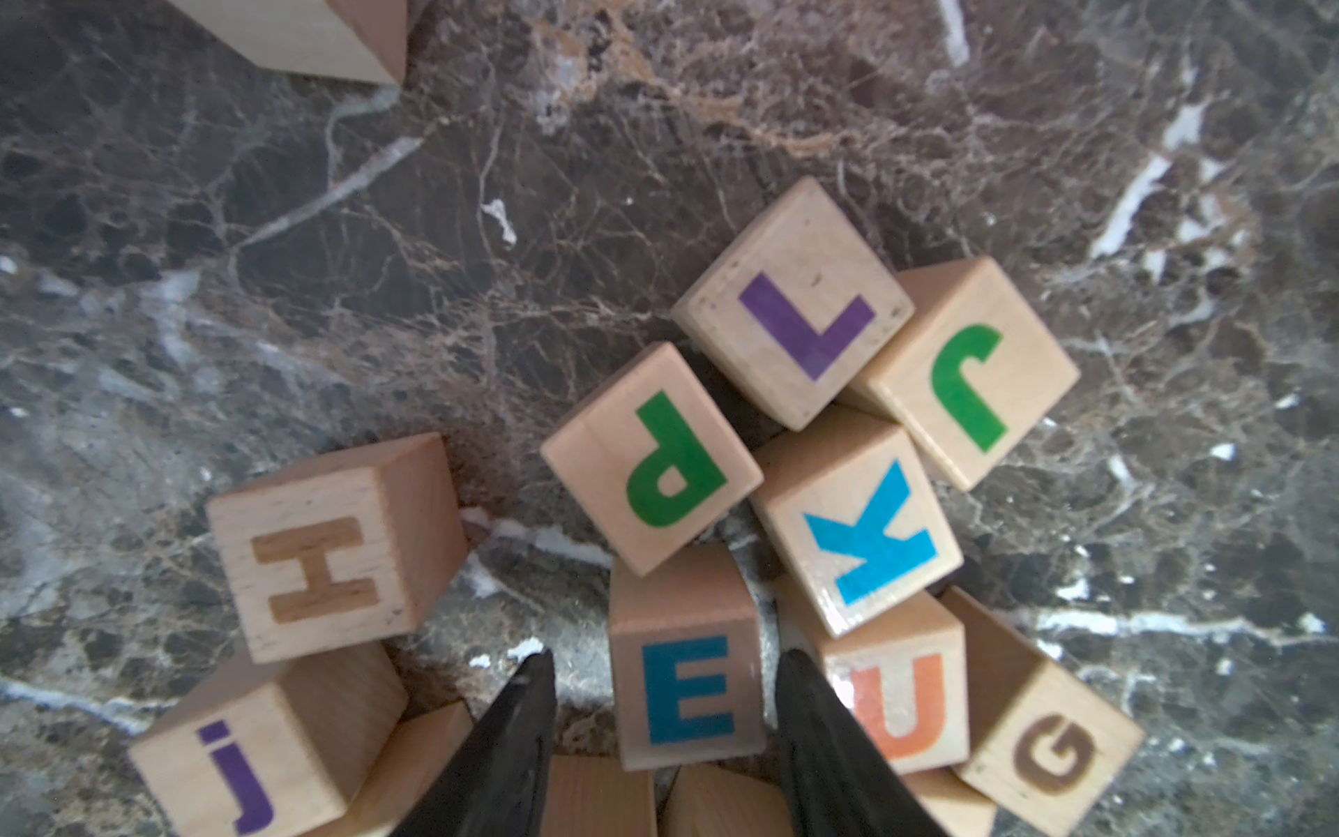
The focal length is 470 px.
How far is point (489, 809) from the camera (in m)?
0.062
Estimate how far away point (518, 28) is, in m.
0.099
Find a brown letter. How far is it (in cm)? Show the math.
Location: (304, 545)
Endpoints: (304, 526), (325, 614)
Apparent size = sqrt((325 - 304)^2 + (614 - 526)^2) = 90 px
Real size ≈ 1.5 cm
Depth = focal length * real size / apparent size = 470 * 1.5 / 90 = 7.8 cm
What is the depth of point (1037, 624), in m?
0.126
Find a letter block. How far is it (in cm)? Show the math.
Location: (797, 303)
Endpoints: (735, 242), (861, 368)
Apparent size = sqrt((861 - 735)^2 + (368 - 242)^2) = 178 px
Real size ≈ 3.0 cm
Depth = focal length * real size / apparent size = 470 * 3.0 / 178 = 7.9 cm
